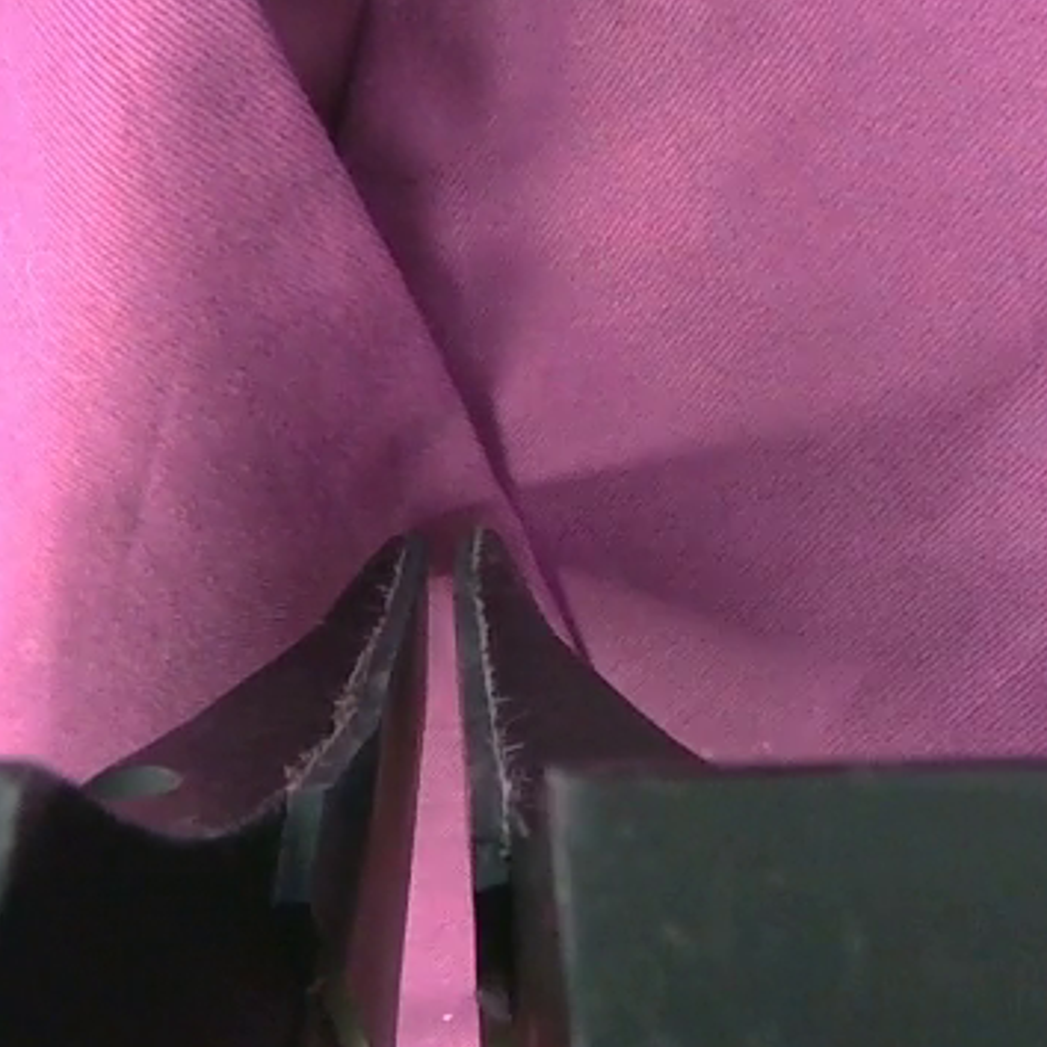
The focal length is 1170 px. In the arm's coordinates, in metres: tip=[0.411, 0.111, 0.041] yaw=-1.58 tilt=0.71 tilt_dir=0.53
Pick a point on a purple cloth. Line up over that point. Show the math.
Purple cloth: pixel (868, 205)
Going straight down, the gripper lands at: (441, 558)
Offset right in the image ≈ 0.048 m
Offset up in the image ≈ 0.045 m
Image right, in the arm's axes = (cos(yaw), sin(yaw)) = (cos(-1.58), sin(-1.58)) = (-0.009, -1.000)
Image up, in the arm's axes = (-sin(yaw), cos(yaw)) = (1.000, -0.009)
Move = offset right × image right + offset up × image up = 0.048 × (-0.009, -1.000) + 0.045 × (1.000, -0.009) = (0.045, -0.048) m
New position = tip + move = (0.411, 0.111) + (0.045, -0.048) = (0.456, 0.063) m
Length of the move = √(0.045² + (-0.048)²) = 0.066 m
Already lined up (within 0.02 m)? 0.066 ≥ 0.02, so no
